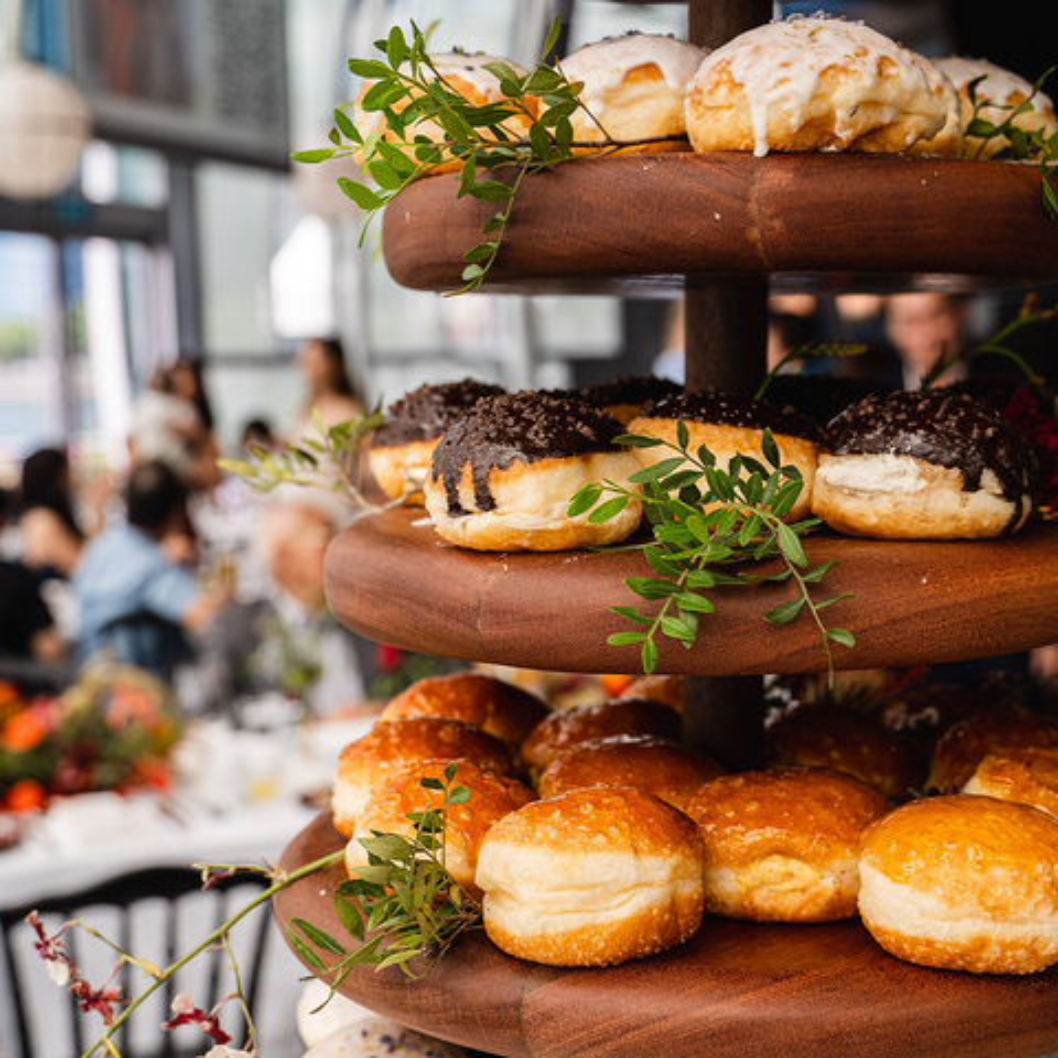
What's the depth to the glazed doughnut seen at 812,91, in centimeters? 65.4 cm
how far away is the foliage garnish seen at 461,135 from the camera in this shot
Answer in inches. 26.1 in
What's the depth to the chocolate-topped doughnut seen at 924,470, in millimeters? 683 mm
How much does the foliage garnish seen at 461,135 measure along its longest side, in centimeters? 14.3 cm
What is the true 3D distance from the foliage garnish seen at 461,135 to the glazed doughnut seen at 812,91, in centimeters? 13.3 cm
